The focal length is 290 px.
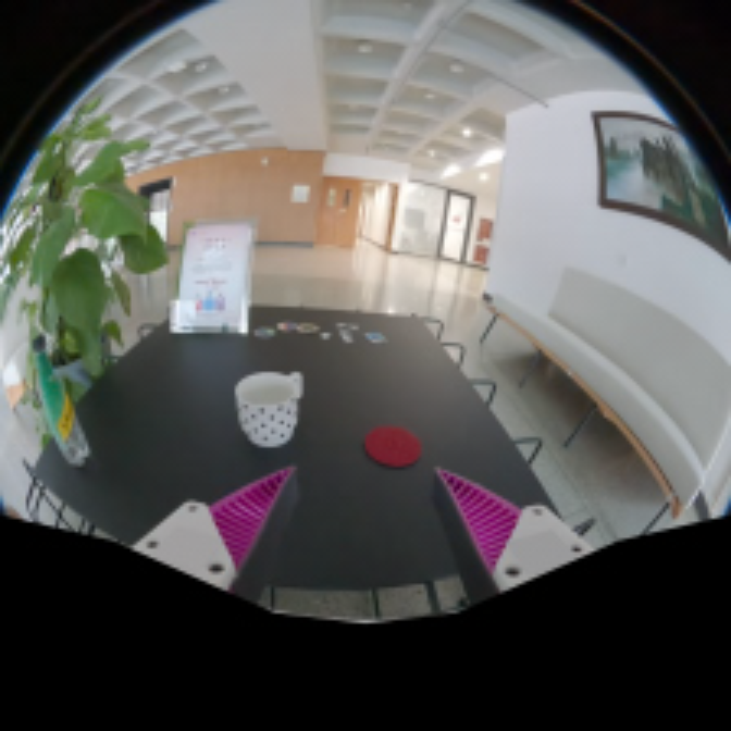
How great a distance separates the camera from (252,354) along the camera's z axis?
2.171ft

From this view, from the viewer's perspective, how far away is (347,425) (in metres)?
0.479

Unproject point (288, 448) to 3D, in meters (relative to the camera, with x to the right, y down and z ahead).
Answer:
(-0.117, 0.127, 0.410)

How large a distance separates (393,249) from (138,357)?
7.905 metres

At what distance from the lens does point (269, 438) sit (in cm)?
38.0

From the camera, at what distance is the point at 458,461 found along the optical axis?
428 millimetres

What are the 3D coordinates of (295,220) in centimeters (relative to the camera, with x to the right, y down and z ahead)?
(-185.5, -379.4, 666.6)

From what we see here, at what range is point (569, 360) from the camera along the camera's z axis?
3.781ft

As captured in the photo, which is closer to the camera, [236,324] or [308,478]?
[308,478]

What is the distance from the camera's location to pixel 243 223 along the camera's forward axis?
0.687m

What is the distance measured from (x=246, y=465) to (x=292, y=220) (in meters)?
7.618

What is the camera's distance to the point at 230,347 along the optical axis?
0.675 m

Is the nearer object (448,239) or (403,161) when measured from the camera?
(403,161)

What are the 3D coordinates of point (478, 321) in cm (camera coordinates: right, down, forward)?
(116.3, -45.0, 278.8)

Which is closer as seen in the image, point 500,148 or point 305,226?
point 500,148

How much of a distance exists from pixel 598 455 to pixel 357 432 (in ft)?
4.362

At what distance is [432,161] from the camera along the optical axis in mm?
6106

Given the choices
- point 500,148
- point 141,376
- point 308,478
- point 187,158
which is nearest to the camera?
point 308,478

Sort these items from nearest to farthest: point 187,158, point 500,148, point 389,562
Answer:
point 389,562 < point 500,148 < point 187,158

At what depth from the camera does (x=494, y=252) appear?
3.421 m

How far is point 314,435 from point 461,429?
10.62 inches

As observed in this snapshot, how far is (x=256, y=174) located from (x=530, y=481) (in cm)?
819.4

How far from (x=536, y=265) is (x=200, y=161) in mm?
8366
